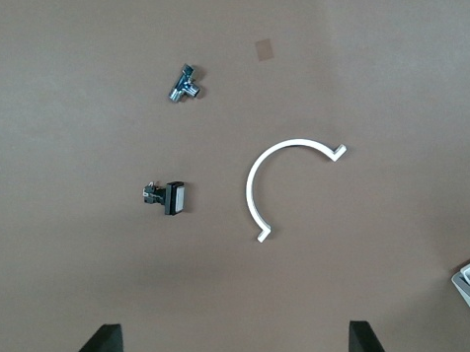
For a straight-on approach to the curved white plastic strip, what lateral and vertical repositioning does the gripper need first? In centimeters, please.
right 11.9 cm, up 7.3 cm

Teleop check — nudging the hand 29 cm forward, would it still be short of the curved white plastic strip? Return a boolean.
true

